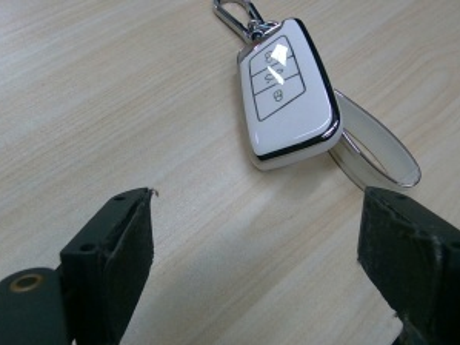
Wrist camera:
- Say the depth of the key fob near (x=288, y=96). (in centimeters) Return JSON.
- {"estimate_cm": 13.9}
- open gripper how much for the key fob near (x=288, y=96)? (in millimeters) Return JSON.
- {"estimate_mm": 37}
